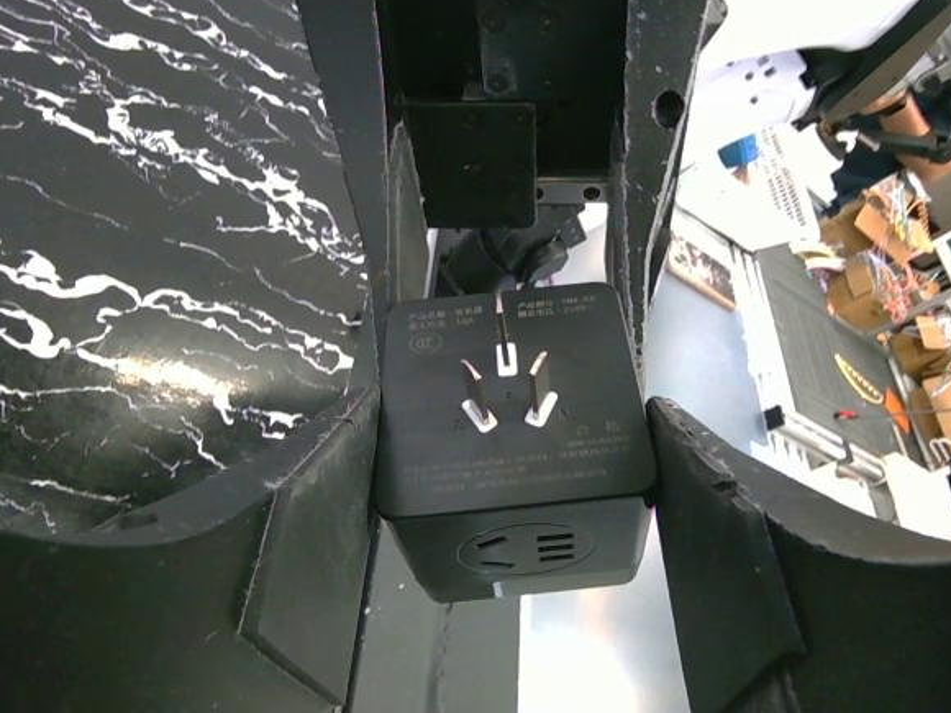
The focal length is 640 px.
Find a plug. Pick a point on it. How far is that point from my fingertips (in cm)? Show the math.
Where the fingertips would meet: pixel (518, 408), depth ~ 14.9 cm
Plug: pixel (515, 463), depth ~ 13.6 cm
Forward = object depth - fingertip depth = 13.6 - 14.9 = -1.3 cm
Right of the fingertips ~ -0.1 cm
Down from the fingertips ~ 1.0 cm
Straight-line distance = sqrt(forward**2 + right**2 + down**2) = sqrt((-1.3)**2 + (-0.1)**2 + 1.0**2) = 1.6 cm
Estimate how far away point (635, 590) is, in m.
0.553
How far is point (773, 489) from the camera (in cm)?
8.9
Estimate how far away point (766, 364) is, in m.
0.899
